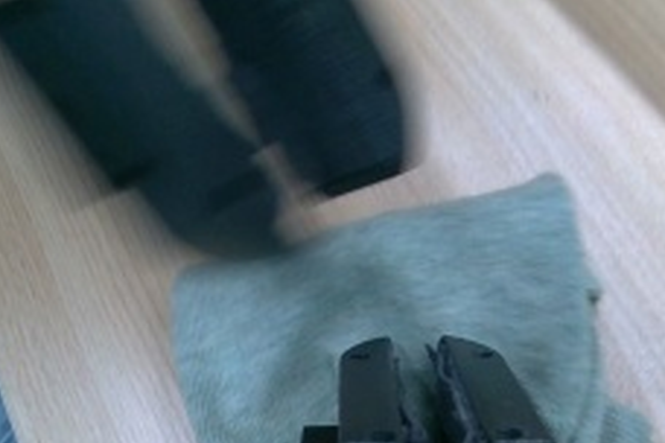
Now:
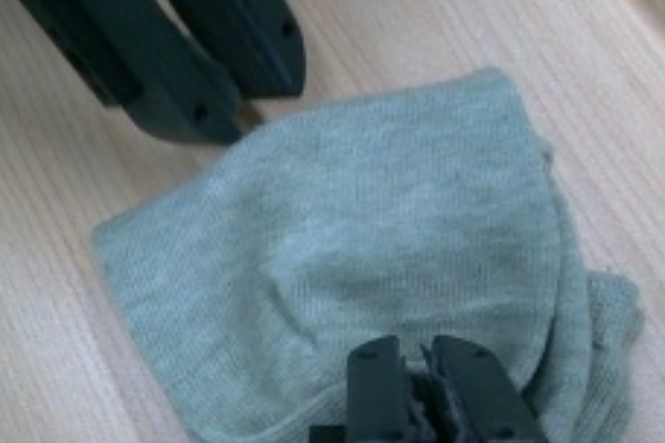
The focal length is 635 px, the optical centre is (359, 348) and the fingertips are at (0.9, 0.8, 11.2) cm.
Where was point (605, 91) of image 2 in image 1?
[664, 229]
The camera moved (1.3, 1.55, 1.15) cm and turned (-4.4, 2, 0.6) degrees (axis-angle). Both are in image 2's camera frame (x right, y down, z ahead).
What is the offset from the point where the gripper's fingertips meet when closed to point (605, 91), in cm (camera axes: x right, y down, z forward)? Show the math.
In image 1: (664, 229)
Lens distortion: small
Corrected for the turn = (664, 229) rotated by (4.4, -2, -0.6) degrees = (641, 177)
Parallax in y = 177 − 91 = 86 px
Pixels from centre = 177 − 348 = -171 px
Depth = (focal length × move down − pixels from centre × move ahead) ÷ parallax = (635 × 1.55 − (-171) × 1.15) ÷ 86 = (984.25 − (-196.65)) ÷ 86 = 1180.9 ÷ 86 = 13.7 cm
Right of the camera = (x − centre x) × depth ÷ focal length = (605 − 359) × 13.7 ÷ 635 = 5.3 cm
Down from the camera = (y − centre y) × depth ÷ focal length = (91 − 348) × 13.7 ÷ 635 = -5.5 cm
Offset = (right, down, depth) − fingertips = (5.3, -5.5, 13.7) − (0.9, 0.8, 11.2) = (4.4, -6.3, 2.5) cm
Is that point where the fingertips would close? no
